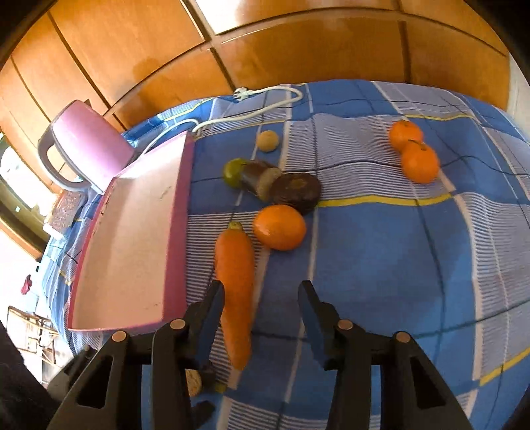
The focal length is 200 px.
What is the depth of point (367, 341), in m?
0.06
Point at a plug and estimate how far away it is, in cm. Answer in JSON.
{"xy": [241, 94], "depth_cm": 36.5}
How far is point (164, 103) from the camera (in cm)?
41.2
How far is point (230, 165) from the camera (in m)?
0.20
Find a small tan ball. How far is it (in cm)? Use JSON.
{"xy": [267, 141], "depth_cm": 22.5}
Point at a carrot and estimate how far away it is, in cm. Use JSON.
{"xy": [235, 281], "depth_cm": 12.8}
